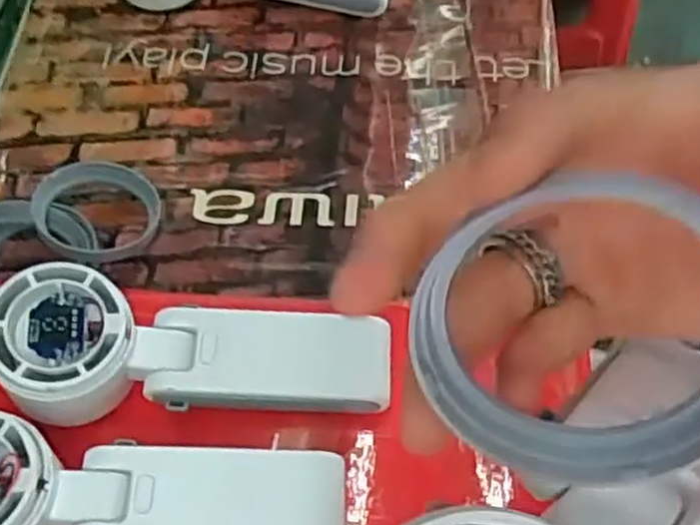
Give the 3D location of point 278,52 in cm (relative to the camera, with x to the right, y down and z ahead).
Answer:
(-4.2, -12.2, 46.2)

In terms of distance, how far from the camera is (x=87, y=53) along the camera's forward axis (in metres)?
0.461

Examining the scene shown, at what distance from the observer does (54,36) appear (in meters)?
0.468

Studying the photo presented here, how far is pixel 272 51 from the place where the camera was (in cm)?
46.2

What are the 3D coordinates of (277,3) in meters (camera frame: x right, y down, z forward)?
(-0.044, -0.155, 0.474)

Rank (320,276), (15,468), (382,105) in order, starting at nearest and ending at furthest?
1. (15,468)
2. (320,276)
3. (382,105)

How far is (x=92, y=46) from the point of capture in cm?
46.3

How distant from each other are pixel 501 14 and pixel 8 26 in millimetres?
296

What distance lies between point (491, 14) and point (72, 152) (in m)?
0.252

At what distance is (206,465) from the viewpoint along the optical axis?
0.311m

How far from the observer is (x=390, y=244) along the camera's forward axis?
0.148 metres

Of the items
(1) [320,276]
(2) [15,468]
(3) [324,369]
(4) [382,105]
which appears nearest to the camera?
(2) [15,468]

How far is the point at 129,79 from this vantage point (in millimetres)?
453

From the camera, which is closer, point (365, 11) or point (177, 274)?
point (177, 274)

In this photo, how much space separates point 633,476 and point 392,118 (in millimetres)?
314

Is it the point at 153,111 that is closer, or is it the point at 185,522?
the point at 185,522

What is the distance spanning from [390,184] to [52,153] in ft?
0.597

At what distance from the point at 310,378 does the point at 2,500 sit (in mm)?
125

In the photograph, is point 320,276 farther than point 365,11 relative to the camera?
No

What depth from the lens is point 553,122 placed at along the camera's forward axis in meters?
0.123

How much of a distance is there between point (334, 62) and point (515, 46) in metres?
0.105

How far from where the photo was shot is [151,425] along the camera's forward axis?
351 millimetres

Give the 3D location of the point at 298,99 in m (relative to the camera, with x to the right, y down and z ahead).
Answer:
(-0.029, -0.092, 0.445)
